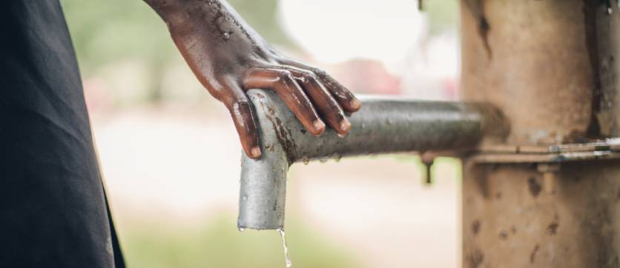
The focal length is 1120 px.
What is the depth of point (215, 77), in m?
1.106
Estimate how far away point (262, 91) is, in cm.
106.1
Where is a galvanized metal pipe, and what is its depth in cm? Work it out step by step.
Location: (360, 141)
Edge pixels: (242, 172), (495, 109)
Span in pixels = √((495 - 242)² + (172 - 109)²) = 261 px
True span ≈ 26.0 cm
Distance from the camera = focal length × true span / span in pixels = 1120 × 26.0 / 261 = 111.6 cm
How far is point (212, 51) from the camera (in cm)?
113.0
